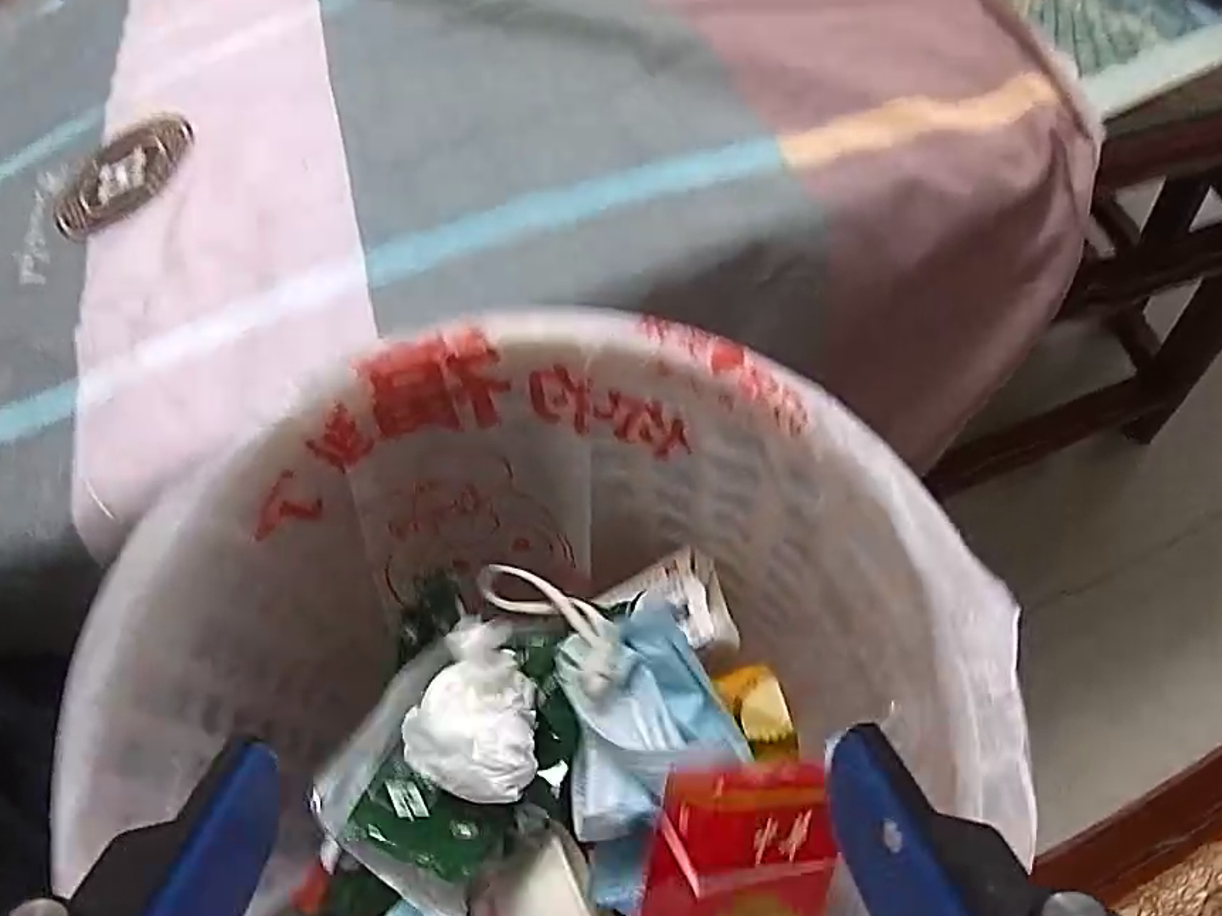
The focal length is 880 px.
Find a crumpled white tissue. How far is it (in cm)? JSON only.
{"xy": [477, 729], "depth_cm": 25.8}
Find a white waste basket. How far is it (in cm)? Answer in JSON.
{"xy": [519, 389], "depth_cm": 27.8}
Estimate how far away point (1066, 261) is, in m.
0.28
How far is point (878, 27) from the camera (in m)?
0.30
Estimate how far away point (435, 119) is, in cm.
32.9
